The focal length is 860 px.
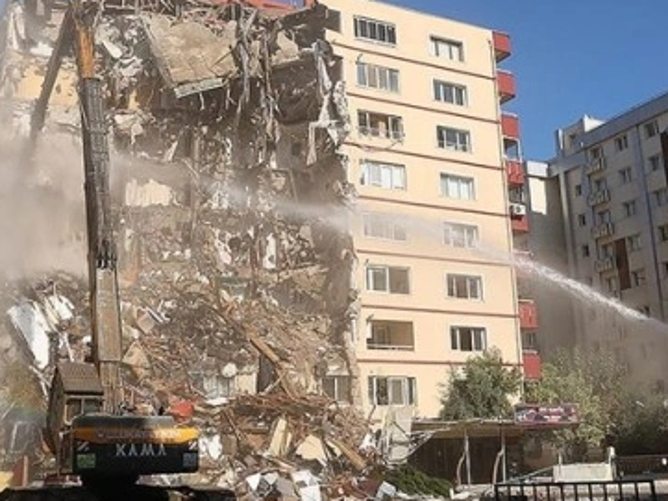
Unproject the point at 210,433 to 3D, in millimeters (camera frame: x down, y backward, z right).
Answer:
(6294, -29530, -4270)

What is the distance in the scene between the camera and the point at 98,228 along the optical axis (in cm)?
1899

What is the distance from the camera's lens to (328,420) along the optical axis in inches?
1269

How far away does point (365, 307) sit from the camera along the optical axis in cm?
4366

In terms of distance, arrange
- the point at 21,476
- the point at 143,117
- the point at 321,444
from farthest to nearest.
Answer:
1. the point at 143,117
2. the point at 321,444
3. the point at 21,476

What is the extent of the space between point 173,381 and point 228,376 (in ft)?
10.9

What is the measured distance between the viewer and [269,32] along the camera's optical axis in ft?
139

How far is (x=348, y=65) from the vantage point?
47027mm

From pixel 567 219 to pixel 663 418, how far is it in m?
27.7

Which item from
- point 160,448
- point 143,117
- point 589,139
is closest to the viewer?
point 160,448

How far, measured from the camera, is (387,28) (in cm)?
4960

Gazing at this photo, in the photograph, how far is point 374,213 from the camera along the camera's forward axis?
45.7m

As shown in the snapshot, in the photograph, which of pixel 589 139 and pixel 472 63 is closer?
pixel 472 63

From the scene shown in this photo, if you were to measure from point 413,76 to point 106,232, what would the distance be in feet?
110

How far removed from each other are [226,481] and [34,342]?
386 inches

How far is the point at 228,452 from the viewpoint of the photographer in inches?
1168

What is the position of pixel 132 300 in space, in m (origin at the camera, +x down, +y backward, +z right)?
(1.93, -33.05, -7.79)

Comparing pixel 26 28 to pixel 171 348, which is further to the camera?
pixel 26 28

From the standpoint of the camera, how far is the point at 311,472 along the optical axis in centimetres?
2964

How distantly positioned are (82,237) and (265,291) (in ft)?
27.9

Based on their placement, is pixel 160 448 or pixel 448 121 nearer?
pixel 160 448

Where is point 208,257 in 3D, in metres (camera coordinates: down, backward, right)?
(0.32, -37.91, -5.56)

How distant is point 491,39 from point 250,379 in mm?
29430
